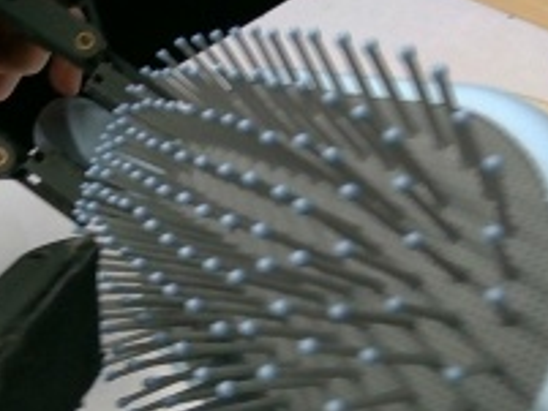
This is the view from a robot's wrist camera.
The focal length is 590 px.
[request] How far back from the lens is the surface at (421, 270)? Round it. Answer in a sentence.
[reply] The camera sees the surface at (421, 270) at a depth of 9cm.
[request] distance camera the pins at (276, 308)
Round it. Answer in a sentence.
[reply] The distance from the camera to the pins at (276, 308) is 10cm.
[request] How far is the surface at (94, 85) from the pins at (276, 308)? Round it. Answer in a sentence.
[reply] From the surface at (94, 85) to the pins at (276, 308) it is 10cm.
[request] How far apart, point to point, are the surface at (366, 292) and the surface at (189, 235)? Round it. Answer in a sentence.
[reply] The distance from the surface at (366, 292) to the surface at (189, 235) is 4cm.
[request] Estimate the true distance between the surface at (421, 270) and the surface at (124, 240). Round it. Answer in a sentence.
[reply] A string stretched from the surface at (421, 270) to the surface at (124, 240) would measure 6cm.
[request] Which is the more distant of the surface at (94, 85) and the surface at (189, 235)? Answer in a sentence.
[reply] Given the surface at (94, 85) and the surface at (189, 235), the farther one from the lens is the surface at (94, 85).
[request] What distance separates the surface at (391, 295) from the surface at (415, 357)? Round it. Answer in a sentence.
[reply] In the real scene, the surface at (391, 295) and the surface at (415, 357) are separated by 1cm, point to point.
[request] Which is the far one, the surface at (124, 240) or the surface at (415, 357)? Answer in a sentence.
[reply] Between the surface at (124, 240) and the surface at (415, 357), the one lying at greater depth is the surface at (124, 240).
